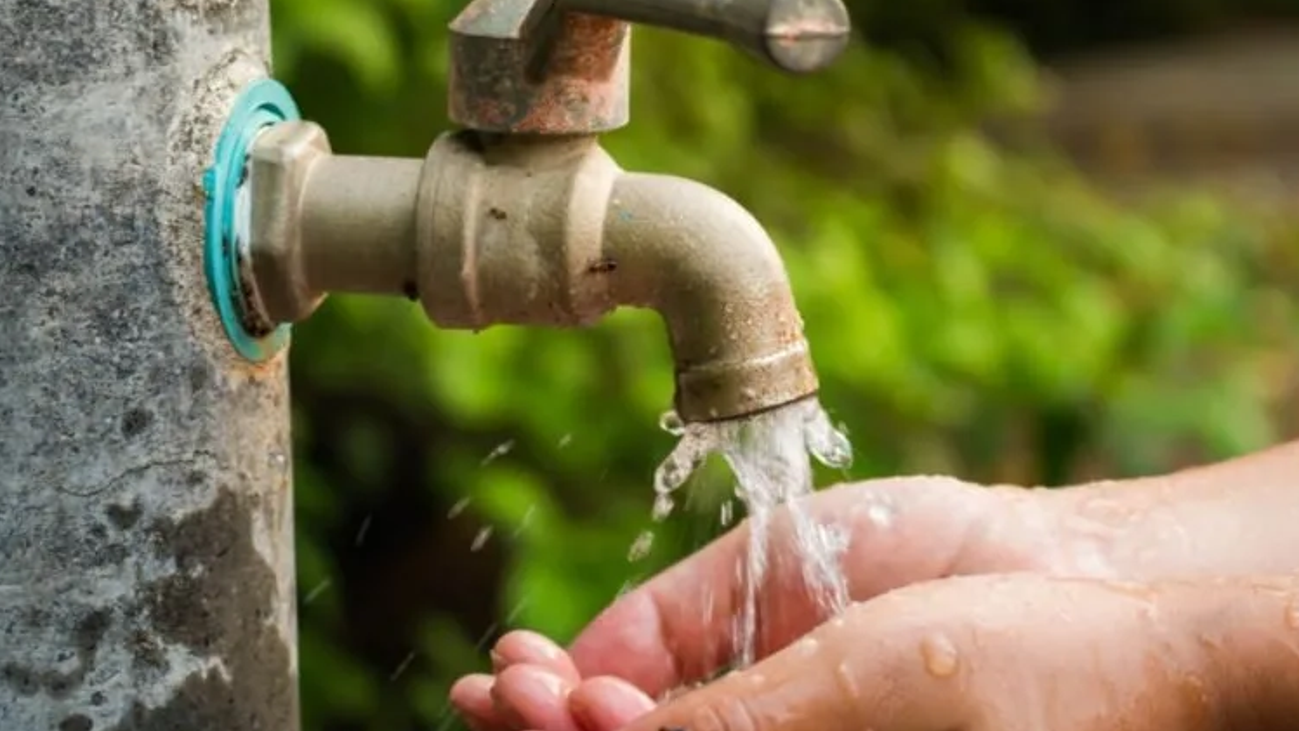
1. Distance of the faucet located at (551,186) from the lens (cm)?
Roughly 64.7 cm from the viewpoint.
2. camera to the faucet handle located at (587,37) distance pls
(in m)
Close to 0.643 m.
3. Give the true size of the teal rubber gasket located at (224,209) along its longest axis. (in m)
Estimated 0.045 m.
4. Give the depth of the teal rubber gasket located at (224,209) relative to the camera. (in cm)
That's 63.4 cm.
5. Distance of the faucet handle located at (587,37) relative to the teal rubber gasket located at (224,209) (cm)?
Estimated: 6.9 cm.
